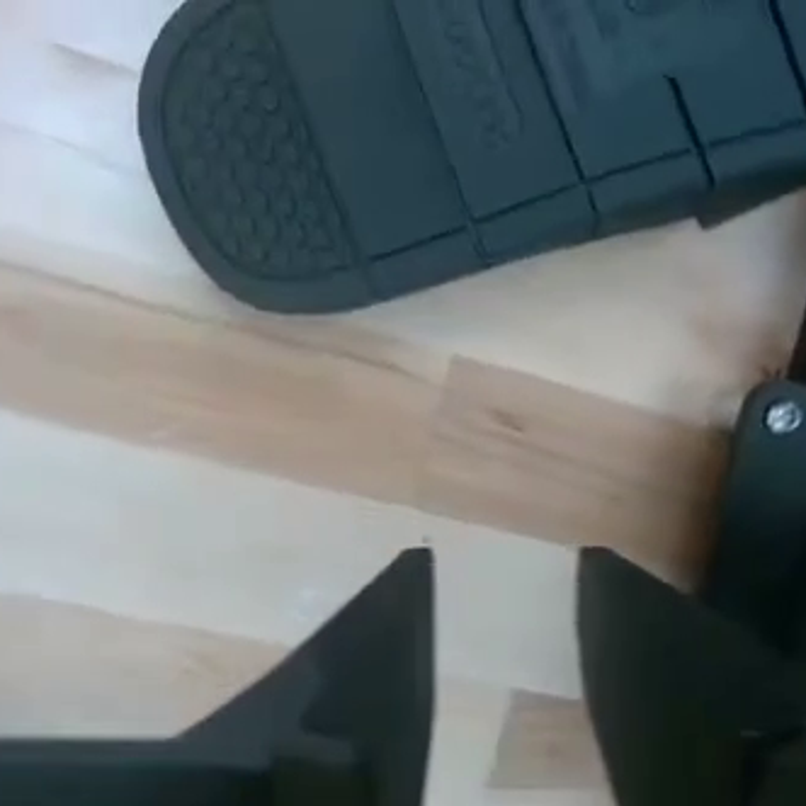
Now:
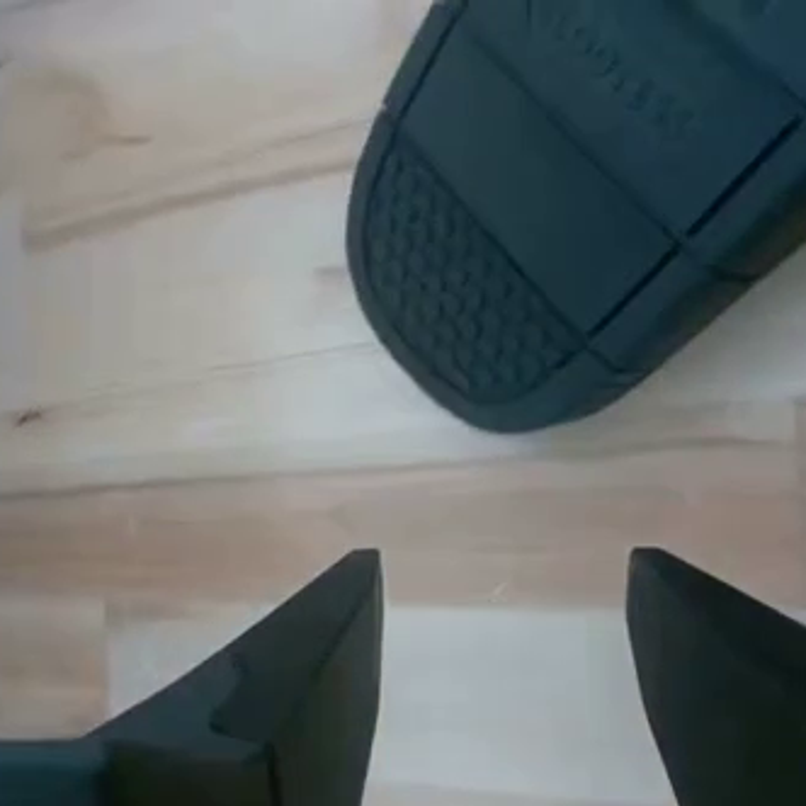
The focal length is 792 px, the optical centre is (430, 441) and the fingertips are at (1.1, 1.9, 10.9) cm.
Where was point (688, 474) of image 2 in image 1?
[359, 383]
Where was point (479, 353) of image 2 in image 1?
[258, 228]
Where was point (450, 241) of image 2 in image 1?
[270, 119]
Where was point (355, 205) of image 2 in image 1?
[175, 29]
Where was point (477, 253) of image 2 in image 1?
[293, 143]
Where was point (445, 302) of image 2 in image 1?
[240, 169]
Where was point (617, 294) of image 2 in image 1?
[407, 239]
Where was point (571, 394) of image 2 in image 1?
[326, 297]
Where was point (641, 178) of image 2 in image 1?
[460, 163]
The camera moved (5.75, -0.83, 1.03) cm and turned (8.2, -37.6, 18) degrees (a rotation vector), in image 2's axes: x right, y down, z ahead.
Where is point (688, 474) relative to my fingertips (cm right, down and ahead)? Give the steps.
Match in image 1: (359, 383)
Lens distortion: small
Corrected for the turn = (359, 383) rotated by (-8.2, 37.6, -18) degrees = (926, 434)
Shift in x = 926 - 688 = 238 px
Pixels from centre = 926 - 430 = 496 px
Depth = (focal length * move right - pixels from centre * move ahead) / shift = (792 * 5.75 - 496 * 1.03) / 238 = (4554 - 510.88) / 238 = 4043.12 / 238 = 17.0 cm
Right of the camera = (x - centre x) * depth / focal length = (688 - 430) * 17.0 / 792 = 5.5 cm
Down from the camera = (y - centre y) * depth / focal length = (474 - 441) * 17.0 / 792 = 0.7 cm
From the fingertips = (right, down, depth) - fingertips = (5.5, 0.7, 17.0) - (1.1, 1.9, 10.9) = (4.4, -1.2, 6.1) cm
Between the fingers? no
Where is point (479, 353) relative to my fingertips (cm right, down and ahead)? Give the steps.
Match in image 1: (258, 228)
Lens distortion: small
Corrected for the turn = (258, 228) rotated by (-8.2, 37.6, -18) degrees = (750, 319)
Shift in x = 750 - 479 = 271 px
Pixels from centre = 750 - 430 = 320 px
Depth = (focal length * move right - pixels from centre * move ahead) / shift = (792 * 5.75 - 320 * 1.03) / 271 = (4554 - 329.6) / 271 = 4224.4 / 271 = 15.6 cm
Right of the camera = (x - centre x) * depth / focal length = (479 - 430) * 15.6 / 792 = 1.0 cm
Down from the camera = (y - centre y) * depth / focal length = (353 - 441) * 15.6 / 792 = -1.7 cm
From the fingertips = (right, down, depth) - fingertips = (1.0, -1.7, 15.6) - (1.1, 1.9, 10.9) = (-0.1, -3.6, 4.7) cm
Between the fingers? no
